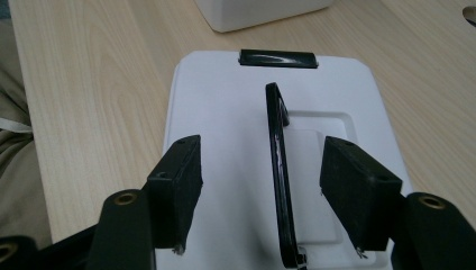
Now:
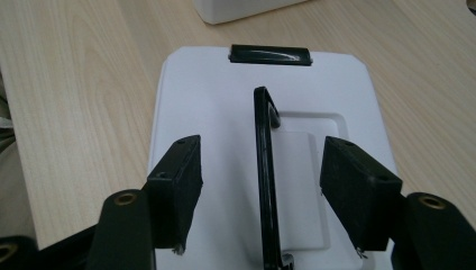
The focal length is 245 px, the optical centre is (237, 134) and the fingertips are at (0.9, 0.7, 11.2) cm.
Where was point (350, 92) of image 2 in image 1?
[356, 93]
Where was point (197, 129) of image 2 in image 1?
[207, 129]
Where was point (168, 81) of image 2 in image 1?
[181, 83]
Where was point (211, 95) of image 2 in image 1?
[222, 96]
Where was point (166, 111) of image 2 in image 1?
[179, 112]
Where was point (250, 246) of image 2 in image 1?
[263, 240]
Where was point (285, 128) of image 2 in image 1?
[294, 127]
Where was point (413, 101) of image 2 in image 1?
[417, 104]
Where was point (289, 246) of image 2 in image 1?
[301, 240]
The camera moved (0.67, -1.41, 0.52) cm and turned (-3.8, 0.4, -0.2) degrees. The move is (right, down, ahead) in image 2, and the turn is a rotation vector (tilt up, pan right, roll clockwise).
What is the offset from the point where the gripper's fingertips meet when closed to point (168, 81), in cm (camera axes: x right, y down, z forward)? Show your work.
In image 1: (181, 83)
Lens distortion: small
Corrected for the turn = (181, 83) rotated by (3.8, -0.4, 0.2) degrees = (178, 65)
Parallax in y = 65 - 81 = -16 px
Pixels from centre = 65 - 134 = -69 px
Depth = (focal length * move down - pixels from centre * move ahead) / parallax = (245 * (-1.41) - (-69) * 0.52) / (-16) = (-345.45 - (-35.88)) / (-16) = -309.57 / (-16) = 19.3 cm
Right of the camera = (x - centre x) * depth / focal length = (168 - 237) * 19.3 / 245 = -5.4 cm
Down from the camera = (y - centre y) * depth / focal length = (81 - 134) * 19.3 / 245 = -4.2 cm
Offset = (right, down, depth) - fingertips = (-5.4, -4.2, 19.3) - (0.9, 0.7, 11.2) = (-6.3, -4.9, 8.1) cm
Would the fingertips close on that exact spot? no
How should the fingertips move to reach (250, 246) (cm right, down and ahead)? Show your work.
In image 1: (263, 240)
Lens distortion: small
Corrected for the turn = (263, 240) rotated by (3.8, -0.4, 0.2) degrees = (260, 221)
Parallax in y = 221 - 246 = -25 px
Pixels from centre = 221 - 134 = 87 px
Depth = (focal length * move down - pixels from centre * move ahead) / parallax = (245 * (-1.41) - 87 * 0.52) / (-25) = (-345.45 - 45.24) / (-25) = -390.69 / (-25) = 15.6 cm
Right of the camera = (x - centre x) * depth / focal length = (250 - 237) * 15.6 / 245 = 0.8 cm
Down from the camera = (y - centre y) * depth / focal length = (246 - 134) * 15.6 / 245 = 7.1 cm
Offset = (right, down, depth) - fingertips = (0.8, 7.1, 15.6) - (0.9, 0.7, 11.2) = (-0.1, 6.4, 4.4) cm
Would the fingertips close on that exact spot? no
